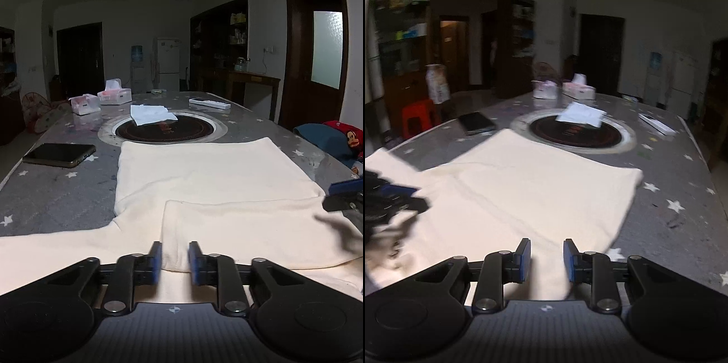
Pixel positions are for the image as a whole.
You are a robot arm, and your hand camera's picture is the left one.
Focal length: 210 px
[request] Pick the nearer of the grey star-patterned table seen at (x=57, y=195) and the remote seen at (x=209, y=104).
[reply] grey star-patterned table
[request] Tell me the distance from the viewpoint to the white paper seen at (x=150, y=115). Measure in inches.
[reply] 22.8
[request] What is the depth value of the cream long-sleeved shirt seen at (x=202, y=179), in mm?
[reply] 262
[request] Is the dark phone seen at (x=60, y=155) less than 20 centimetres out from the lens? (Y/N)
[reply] N
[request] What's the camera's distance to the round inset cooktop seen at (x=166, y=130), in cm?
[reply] 47.8
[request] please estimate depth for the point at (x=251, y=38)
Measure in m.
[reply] 2.372
